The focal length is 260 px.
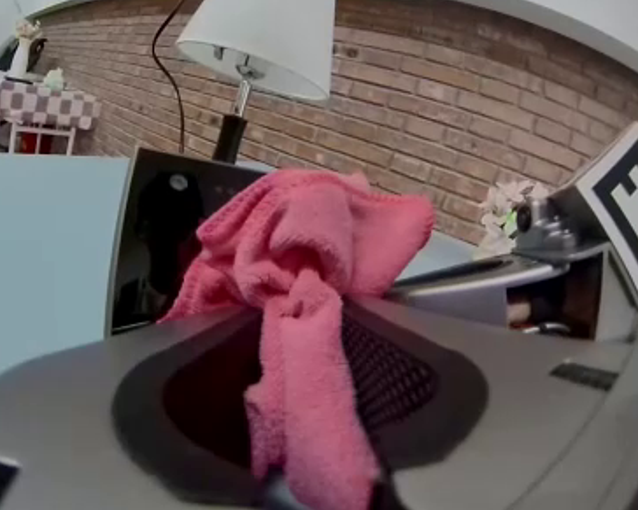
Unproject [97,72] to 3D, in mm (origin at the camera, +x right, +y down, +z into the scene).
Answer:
(-1350, -1025, 998)

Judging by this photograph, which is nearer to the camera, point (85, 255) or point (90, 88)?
point (85, 255)

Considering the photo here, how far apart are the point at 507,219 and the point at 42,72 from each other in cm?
326.0

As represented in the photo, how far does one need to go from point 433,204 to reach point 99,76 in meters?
1.88

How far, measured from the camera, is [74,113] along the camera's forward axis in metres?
0.91

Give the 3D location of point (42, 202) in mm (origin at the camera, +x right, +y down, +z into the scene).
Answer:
(-279, -33, 184)

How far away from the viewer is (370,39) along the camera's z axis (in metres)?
0.64

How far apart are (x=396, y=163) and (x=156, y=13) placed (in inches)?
54.38

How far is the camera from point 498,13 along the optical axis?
1.669ft

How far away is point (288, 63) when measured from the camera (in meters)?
0.21

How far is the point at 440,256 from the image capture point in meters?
0.53

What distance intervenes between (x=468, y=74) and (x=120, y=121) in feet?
5.11

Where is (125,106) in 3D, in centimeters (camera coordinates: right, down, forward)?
(-99.7, -71.3, 98.2)

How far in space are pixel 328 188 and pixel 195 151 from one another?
102.0 centimetres

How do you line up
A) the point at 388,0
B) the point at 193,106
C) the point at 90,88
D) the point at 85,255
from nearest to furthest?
the point at 85,255 < the point at 388,0 < the point at 193,106 < the point at 90,88

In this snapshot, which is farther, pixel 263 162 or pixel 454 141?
pixel 263 162

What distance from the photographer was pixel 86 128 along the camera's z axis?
102.3 centimetres

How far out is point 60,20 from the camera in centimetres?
102.4

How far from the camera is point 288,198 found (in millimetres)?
105

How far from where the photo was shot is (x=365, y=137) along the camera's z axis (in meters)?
0.74

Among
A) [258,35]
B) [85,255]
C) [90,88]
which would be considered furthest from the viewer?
[90,88]

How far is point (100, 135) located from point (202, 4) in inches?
57.42

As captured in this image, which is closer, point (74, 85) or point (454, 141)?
point (454, 141)
